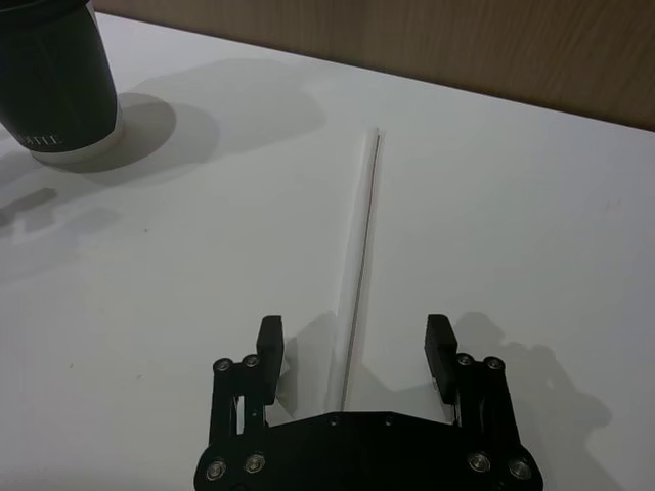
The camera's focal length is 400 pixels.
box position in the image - Box not visible.
